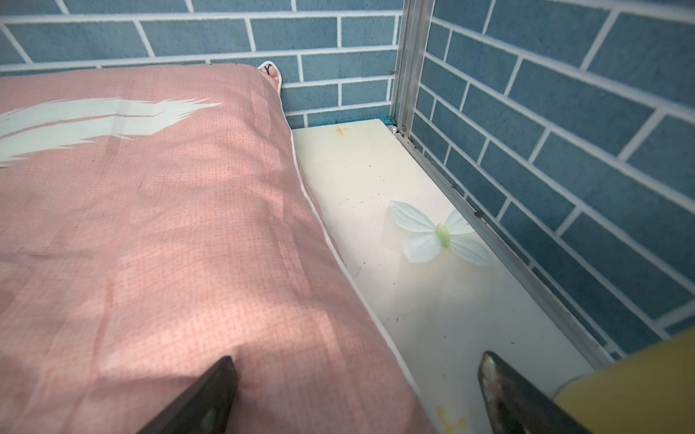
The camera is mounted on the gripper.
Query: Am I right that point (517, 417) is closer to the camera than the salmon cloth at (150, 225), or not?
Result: Yes
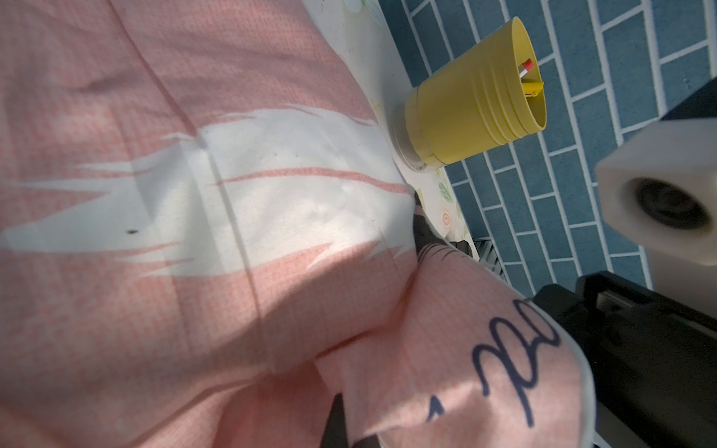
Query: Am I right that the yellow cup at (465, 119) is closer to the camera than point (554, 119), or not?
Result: Yes
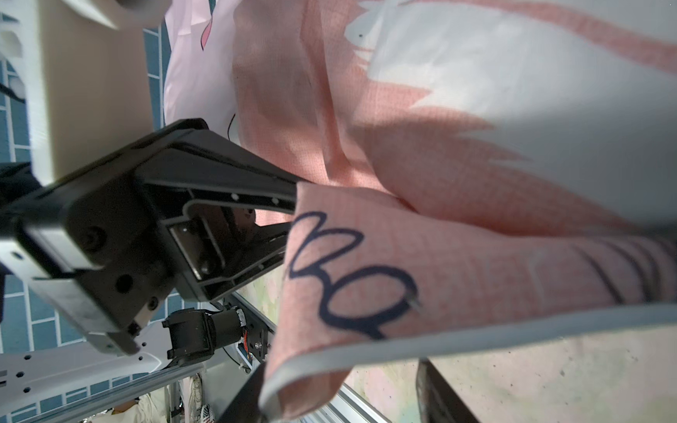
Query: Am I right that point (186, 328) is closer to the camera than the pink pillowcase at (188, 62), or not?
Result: No
